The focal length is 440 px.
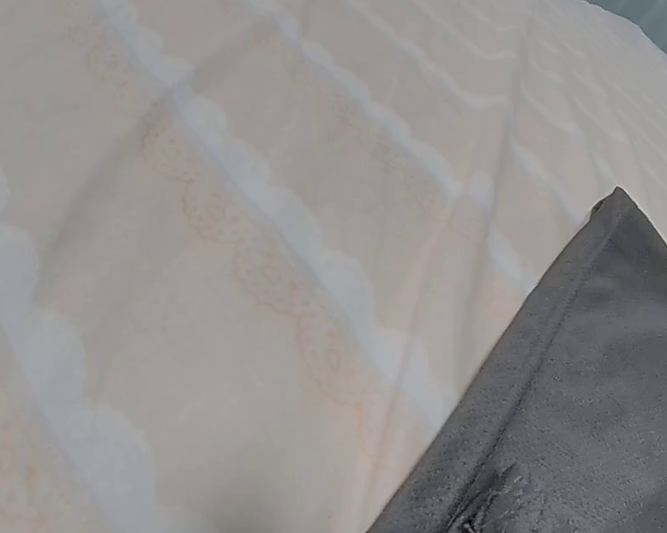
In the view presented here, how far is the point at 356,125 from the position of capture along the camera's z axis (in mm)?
190

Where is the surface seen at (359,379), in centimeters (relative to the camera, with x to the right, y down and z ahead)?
(0.6, 3.0, 11.9)

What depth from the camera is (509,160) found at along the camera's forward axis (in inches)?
8.38

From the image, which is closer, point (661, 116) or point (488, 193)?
point (488, 193)

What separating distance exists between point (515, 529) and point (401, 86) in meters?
0.207

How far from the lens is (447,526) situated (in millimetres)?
96

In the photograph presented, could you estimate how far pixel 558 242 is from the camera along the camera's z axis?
7.32 inches

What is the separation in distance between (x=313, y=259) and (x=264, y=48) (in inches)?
4.77

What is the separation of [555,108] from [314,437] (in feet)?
0.926

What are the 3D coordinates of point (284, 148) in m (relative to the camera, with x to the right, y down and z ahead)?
(-0.019, -0.042, 0.167)

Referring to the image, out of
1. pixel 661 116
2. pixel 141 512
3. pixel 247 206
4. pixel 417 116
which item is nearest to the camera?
pixel 141 512

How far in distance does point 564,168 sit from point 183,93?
195 millimetres

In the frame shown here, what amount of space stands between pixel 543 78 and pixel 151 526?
363 mm

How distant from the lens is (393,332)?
0.131 meters

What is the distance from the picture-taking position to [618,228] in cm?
19.8

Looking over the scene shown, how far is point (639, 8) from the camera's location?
3.677 ft

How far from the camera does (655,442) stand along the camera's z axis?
4.79 inches

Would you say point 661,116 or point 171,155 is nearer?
point 171,155

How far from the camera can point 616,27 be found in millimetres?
745

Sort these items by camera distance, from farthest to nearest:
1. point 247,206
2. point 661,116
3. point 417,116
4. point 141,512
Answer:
1. point 661,116
2. point 417,116
3. point 247,206
4. point 141,512

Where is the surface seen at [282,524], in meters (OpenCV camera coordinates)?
(-0.014, 0.056, 0.092)

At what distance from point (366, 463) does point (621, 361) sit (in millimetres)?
109

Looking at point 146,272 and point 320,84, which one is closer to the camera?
point 146,272
